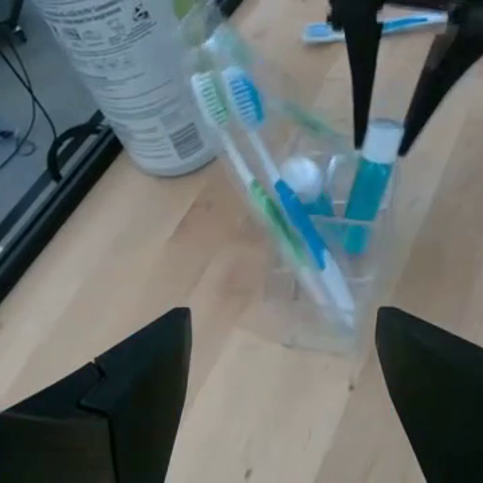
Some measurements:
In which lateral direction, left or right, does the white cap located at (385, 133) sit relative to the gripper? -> Confirmed: right.
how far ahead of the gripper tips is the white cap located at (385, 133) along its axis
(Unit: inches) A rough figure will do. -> Around 6 inches forward.
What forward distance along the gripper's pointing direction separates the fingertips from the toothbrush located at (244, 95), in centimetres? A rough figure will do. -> Estimated 15 centimetres.
